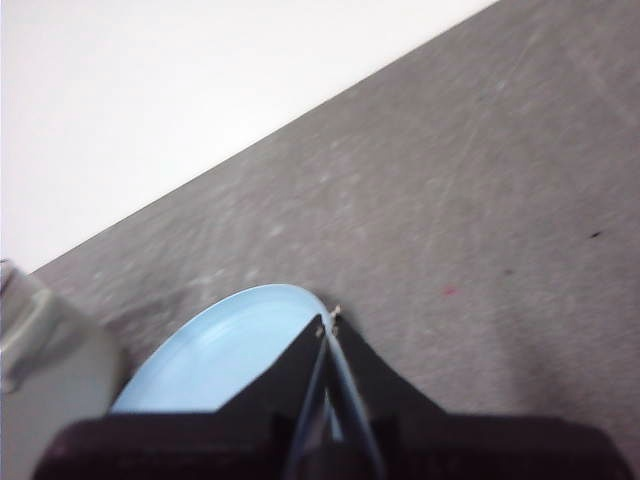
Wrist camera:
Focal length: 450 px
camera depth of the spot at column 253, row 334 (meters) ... 0.361
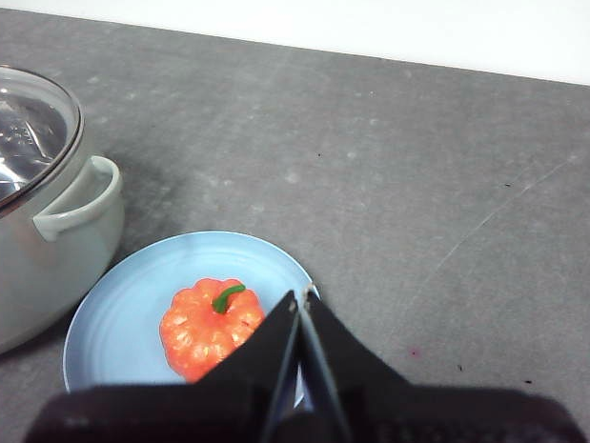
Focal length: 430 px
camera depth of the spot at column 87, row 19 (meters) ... 0.799
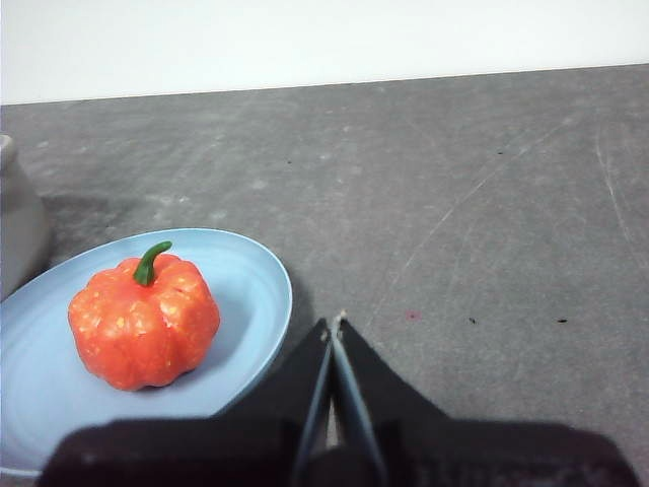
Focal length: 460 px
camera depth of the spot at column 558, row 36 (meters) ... 0.665
